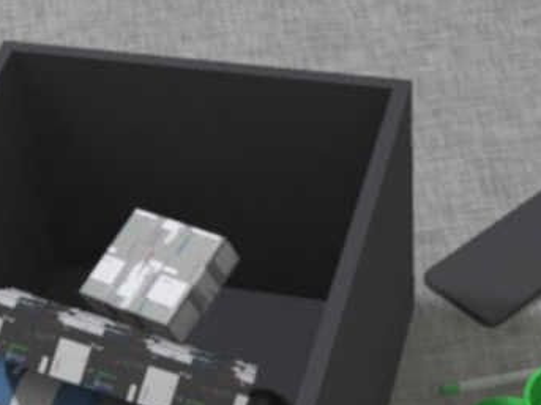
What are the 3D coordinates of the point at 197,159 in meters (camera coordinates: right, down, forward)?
(-0.053, -0.031, 1.239)

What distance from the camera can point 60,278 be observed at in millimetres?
1345

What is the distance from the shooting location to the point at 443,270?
1.316 meters

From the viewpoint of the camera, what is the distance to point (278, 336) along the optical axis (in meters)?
1.282

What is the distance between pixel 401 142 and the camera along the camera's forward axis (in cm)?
114.0

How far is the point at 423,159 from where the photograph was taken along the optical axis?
1.427 metres

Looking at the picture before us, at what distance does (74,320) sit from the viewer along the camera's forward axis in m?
1.021

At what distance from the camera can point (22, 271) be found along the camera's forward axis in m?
1.282

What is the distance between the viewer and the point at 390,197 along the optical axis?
1121 millimetres

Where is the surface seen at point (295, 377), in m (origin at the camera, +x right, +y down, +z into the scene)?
(0.019, 0.130, 1.250)

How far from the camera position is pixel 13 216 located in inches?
49.20
